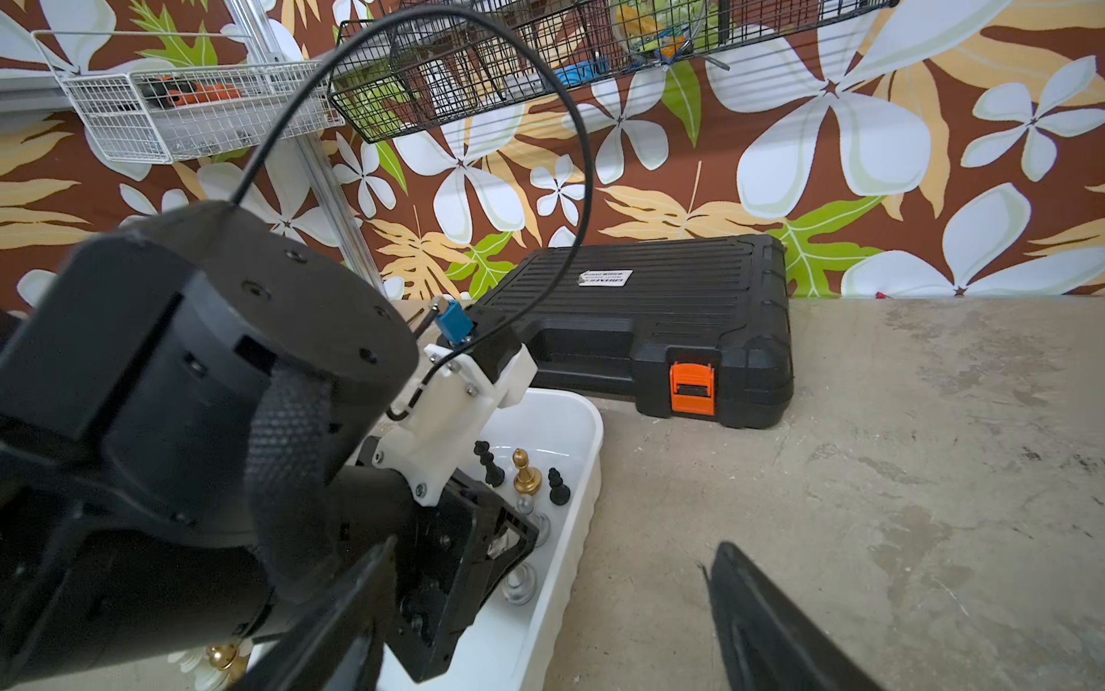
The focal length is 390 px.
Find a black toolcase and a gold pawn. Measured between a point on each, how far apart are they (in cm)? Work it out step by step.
Black toolcase: at (677, 339), depth ≈ 34.3 cm
Gold pawn: at (527, 481), depth ≈ 33.3 cm
Offset across the image ≈ 17.4 cm
Depth offset = 34.3 - 33.3 = 1.0 cm
Distance = sqrt(offset across the image^2 + depth offset^2) = sqrt(17.4^2 + 1.0^2) = 17.4 cm
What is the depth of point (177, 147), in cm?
44.8
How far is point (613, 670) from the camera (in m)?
0.227
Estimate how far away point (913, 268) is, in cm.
47.1
